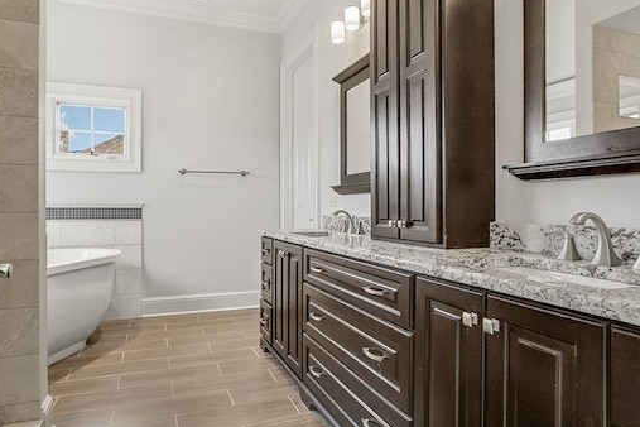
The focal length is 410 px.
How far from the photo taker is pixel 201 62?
4.13 metres

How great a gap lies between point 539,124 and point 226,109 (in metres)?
3.23

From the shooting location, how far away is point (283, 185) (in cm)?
434

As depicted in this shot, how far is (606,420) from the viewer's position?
829mm

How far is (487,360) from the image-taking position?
3.58ft

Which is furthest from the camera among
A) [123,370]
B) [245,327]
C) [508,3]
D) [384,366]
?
[245,327]

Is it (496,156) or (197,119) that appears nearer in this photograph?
(496,156)

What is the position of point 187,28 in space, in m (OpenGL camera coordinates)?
(-1.34, 1.86, -4.08)

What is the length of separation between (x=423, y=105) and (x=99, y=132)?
10.6 ft

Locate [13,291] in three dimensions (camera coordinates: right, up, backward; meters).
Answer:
(-1.37, -0.35, -1.77)

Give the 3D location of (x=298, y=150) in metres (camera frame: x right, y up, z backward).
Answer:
(-0.22, 0.61, -4.04)

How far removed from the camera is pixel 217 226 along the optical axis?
4201 mm

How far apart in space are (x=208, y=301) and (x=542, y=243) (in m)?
3.31

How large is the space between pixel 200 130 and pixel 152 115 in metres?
0.48

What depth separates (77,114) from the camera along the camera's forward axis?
146 inches

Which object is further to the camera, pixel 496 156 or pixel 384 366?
pixel 496 156

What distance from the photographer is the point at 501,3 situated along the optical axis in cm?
180

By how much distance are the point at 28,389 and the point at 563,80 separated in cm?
259

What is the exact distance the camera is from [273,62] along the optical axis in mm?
4409

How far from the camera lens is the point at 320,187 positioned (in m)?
3.43

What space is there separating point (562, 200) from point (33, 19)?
7.75 feet

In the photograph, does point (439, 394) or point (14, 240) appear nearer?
point (439, 394)

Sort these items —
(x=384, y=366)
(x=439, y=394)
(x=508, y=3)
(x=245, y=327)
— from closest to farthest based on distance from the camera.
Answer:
1. (x=439, y=394)
2. (x=384, y=366)
3. (x=508, y=3)
4. (x=245, y=327)
